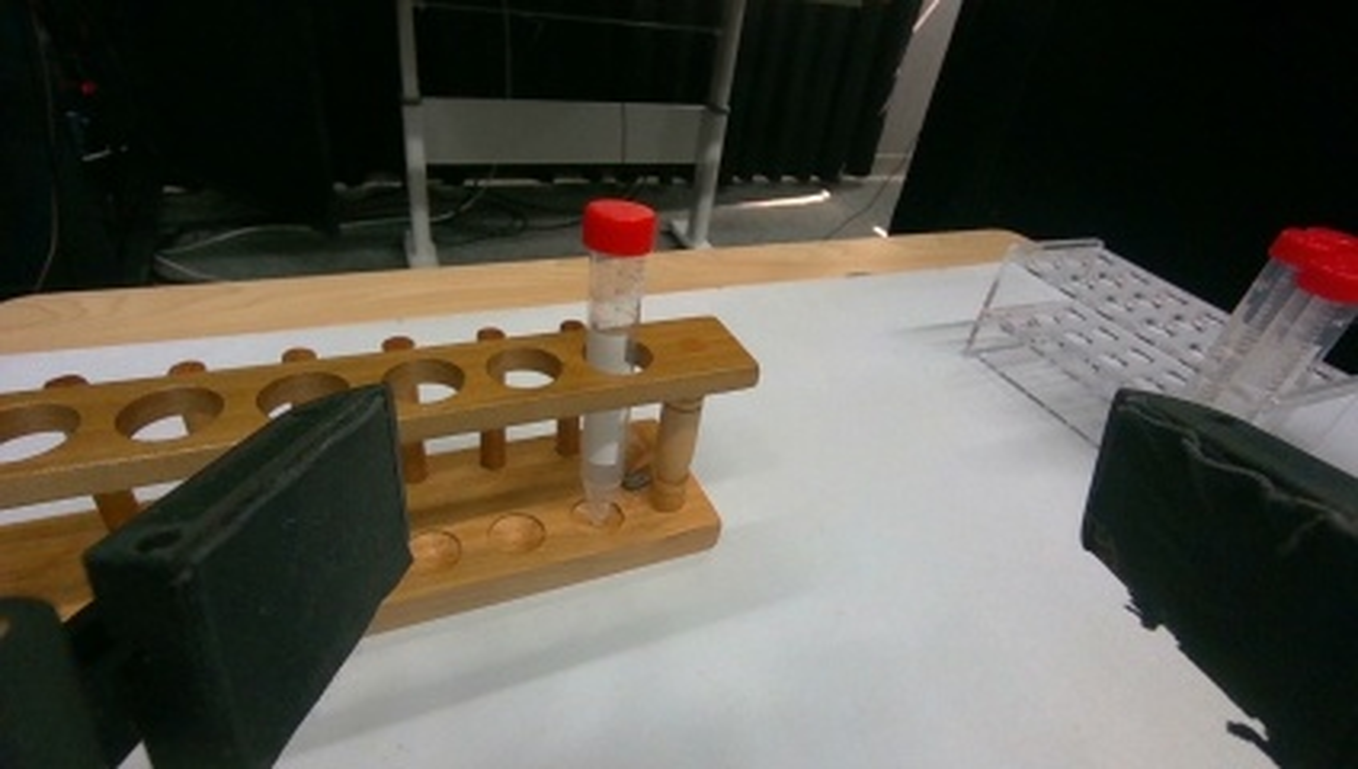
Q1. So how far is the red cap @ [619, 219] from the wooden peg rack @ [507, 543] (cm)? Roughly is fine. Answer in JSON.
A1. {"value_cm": 12}

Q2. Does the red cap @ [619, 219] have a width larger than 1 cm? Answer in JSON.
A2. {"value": true}

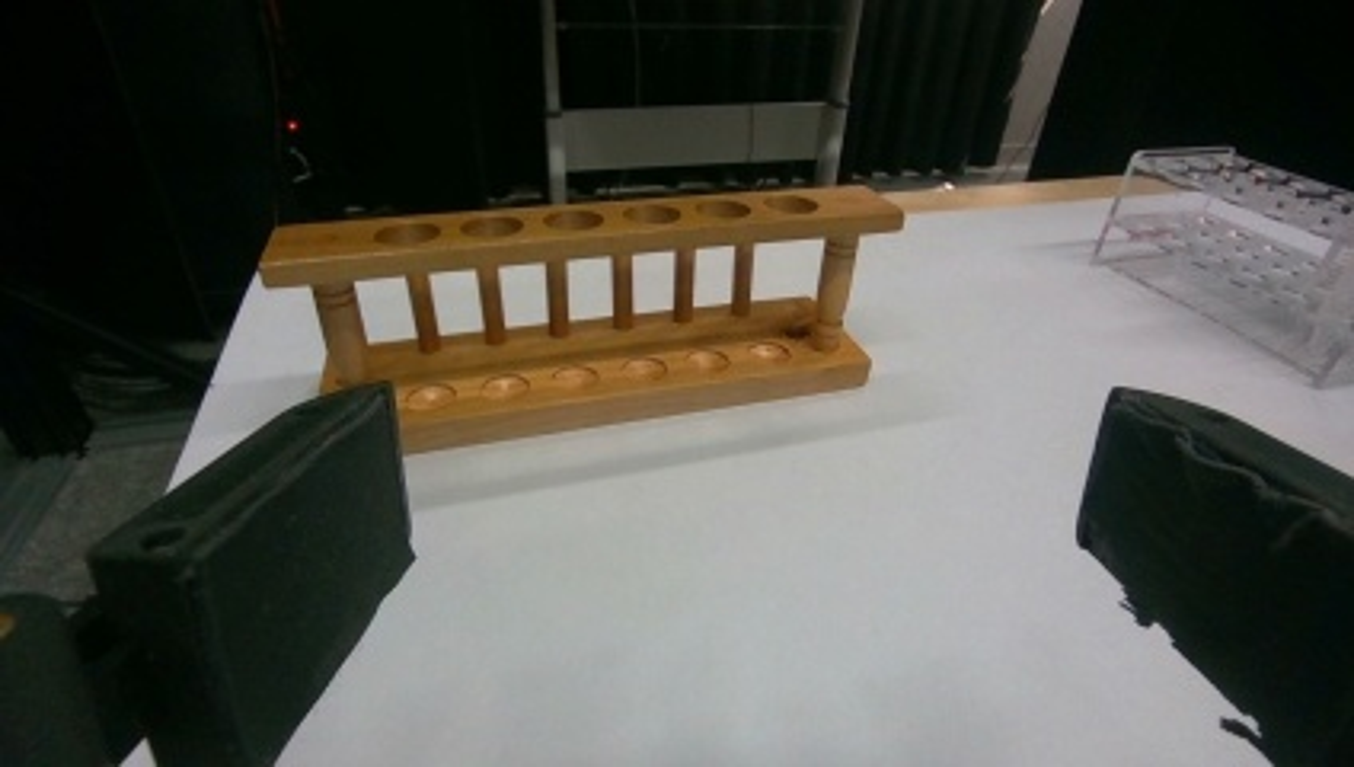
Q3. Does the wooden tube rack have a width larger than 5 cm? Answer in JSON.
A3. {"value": true}

